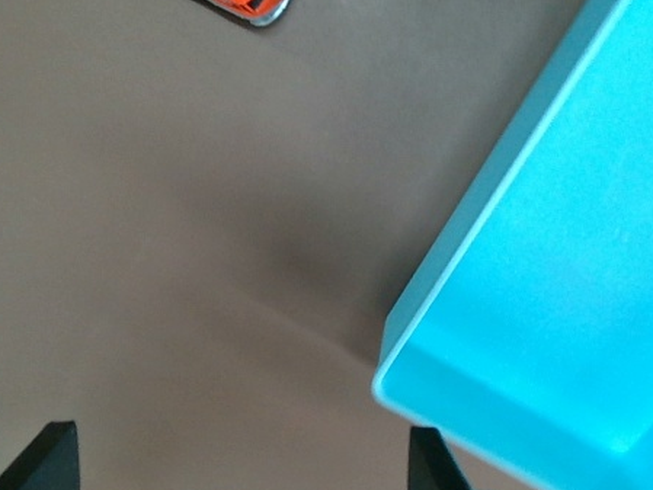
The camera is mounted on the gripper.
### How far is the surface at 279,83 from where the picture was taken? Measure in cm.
Around 41.2 cm.

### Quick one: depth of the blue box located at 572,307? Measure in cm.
Around 43.8 cm.

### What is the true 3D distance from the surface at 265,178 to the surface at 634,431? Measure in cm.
Around 35.0 cm.

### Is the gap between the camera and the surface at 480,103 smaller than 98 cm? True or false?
True.

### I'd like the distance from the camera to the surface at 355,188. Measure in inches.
Around 16.8 in.

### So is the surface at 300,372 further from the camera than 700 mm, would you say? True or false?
False.

